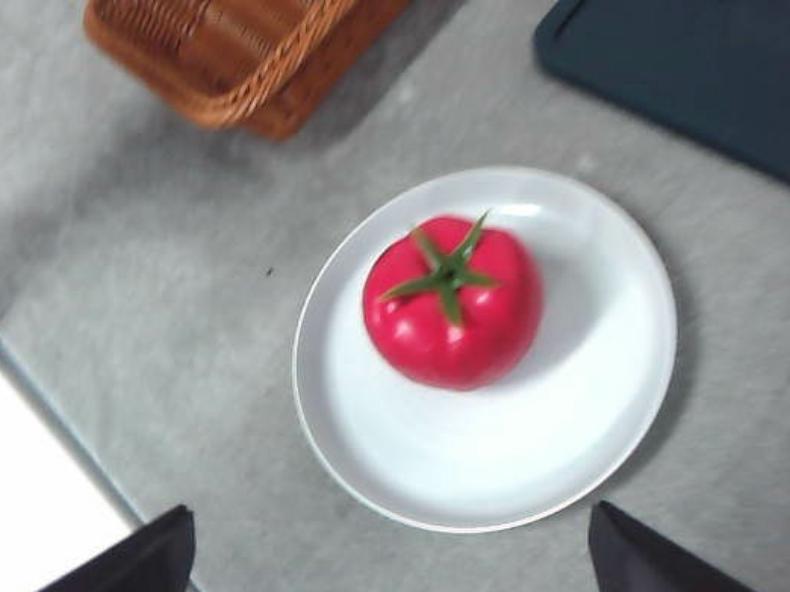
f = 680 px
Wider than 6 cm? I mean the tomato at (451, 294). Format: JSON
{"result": true}
